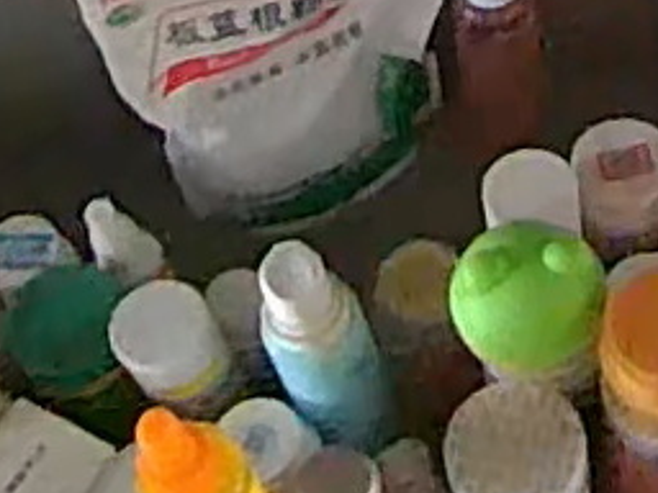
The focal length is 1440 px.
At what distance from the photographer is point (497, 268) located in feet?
1.912

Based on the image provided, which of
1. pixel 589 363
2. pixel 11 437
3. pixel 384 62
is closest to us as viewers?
pixel 589 363

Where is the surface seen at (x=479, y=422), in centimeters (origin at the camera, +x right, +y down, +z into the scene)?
(6.3, 7.4, 60.8)

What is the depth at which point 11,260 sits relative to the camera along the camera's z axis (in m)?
0.742

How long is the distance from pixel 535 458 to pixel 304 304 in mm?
115

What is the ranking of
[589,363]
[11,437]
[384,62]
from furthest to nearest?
[384,62]
[11,437]
[589,363]

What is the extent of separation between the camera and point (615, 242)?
664mm

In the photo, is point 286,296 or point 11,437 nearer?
point 286,296

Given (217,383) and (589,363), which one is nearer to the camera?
(589,363)

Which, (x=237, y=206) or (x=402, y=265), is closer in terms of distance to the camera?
(x=402, y=265)

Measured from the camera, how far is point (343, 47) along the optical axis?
0.748m

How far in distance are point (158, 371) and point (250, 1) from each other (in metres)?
0.182

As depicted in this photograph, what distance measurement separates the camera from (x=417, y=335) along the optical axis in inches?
26.22

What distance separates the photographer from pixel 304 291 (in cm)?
60.5

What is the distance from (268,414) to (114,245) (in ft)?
0.393

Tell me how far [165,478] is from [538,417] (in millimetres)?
155

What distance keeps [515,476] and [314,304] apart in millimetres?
110

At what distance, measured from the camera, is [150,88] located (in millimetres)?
715

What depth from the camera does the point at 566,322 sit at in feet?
1.954

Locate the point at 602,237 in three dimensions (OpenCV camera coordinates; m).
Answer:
(0.128, -0.004, 0.663)

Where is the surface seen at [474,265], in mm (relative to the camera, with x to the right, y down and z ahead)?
(59, 8, 587)

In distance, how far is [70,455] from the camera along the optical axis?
0.682 m
